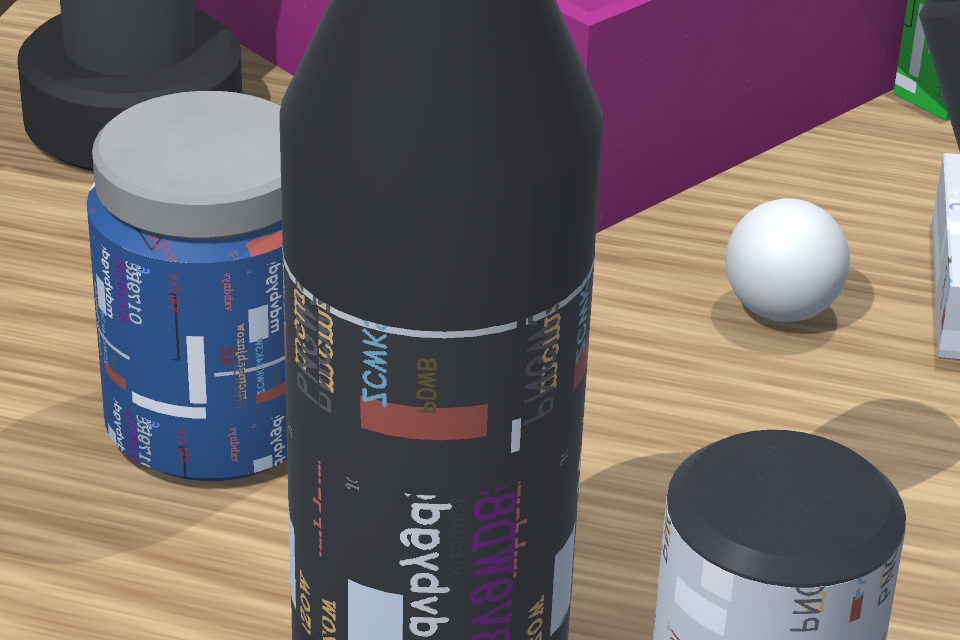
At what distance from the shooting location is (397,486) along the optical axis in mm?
550

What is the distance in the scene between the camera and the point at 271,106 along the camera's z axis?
696 millimetres

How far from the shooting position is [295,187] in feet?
1.719

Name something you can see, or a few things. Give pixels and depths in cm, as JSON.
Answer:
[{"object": "ball", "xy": [787, 260], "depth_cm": 76.8}]

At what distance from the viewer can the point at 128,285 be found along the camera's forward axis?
672 millimetres

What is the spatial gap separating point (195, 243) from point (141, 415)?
67mm

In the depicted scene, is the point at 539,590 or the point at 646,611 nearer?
the point at 539,590

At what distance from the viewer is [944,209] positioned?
81.0 cm

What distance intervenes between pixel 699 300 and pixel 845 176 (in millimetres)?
109

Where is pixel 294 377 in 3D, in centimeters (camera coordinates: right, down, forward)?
(-4.5, 1.4, 55.8)

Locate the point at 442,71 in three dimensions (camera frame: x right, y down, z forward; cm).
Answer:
(-0.8, -5.4, 49.7)

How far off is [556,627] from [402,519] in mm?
68

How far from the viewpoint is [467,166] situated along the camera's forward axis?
502 millimetres

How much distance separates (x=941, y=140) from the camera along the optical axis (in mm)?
904

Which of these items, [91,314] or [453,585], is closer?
[453,585]

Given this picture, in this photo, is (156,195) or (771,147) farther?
(771,147)

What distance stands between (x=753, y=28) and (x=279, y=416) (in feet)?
0.857

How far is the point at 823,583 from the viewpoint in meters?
0.485
